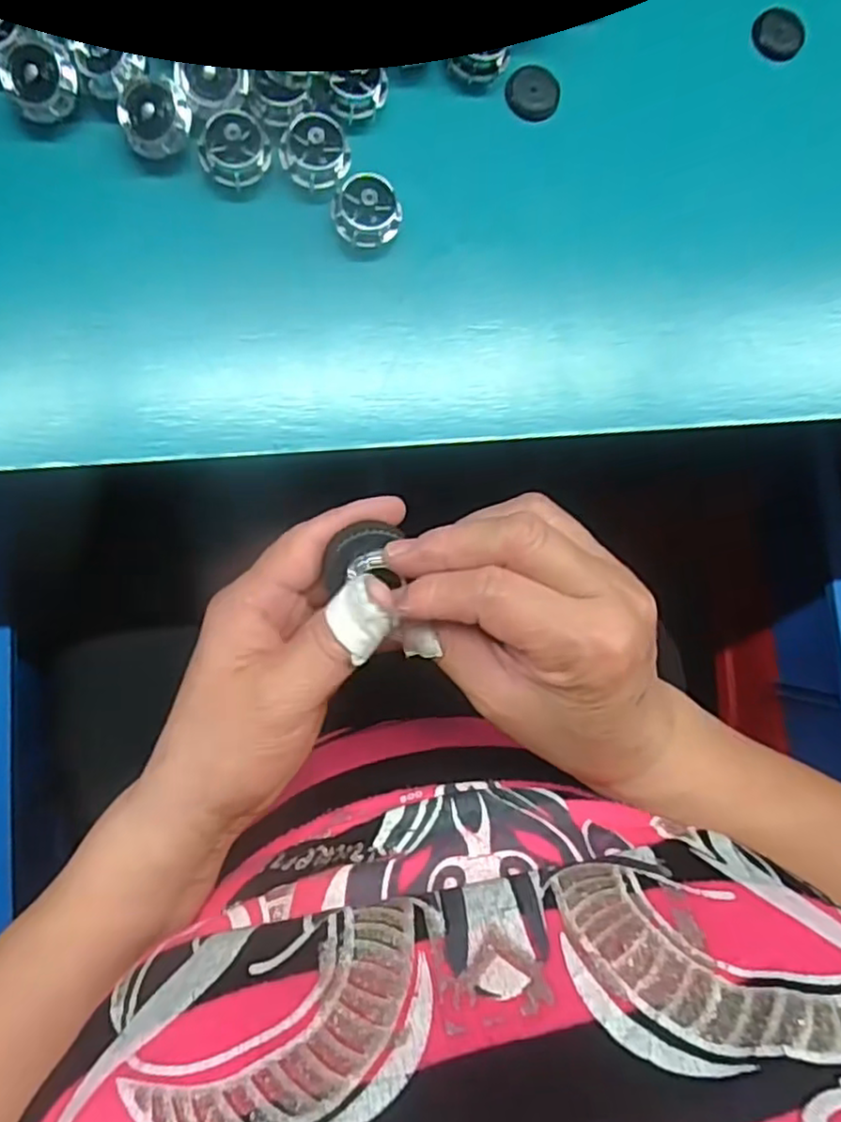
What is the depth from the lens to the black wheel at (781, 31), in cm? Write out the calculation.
Opposite edges: (778, 7), (778, 62)
Physical span across the line of sight: about 2.3 cm
Span in pixels = 62 - 7 = 55 px
Focal length: about 680 px
Distance from the camera = focal length * physical span / span in pixels = 680 * 2.3 / 55 = 28.4 cm
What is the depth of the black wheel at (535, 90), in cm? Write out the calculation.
Opposite edges: (532, 64), (532, 123)
Physical span across the line of sight: about 2.3 cm
Span in pixels = 123 - 64 = 59 px
Distance from the camera = focal length * physical span / span in pixels = 680 * 2.3 / 59 = 26.5 cm
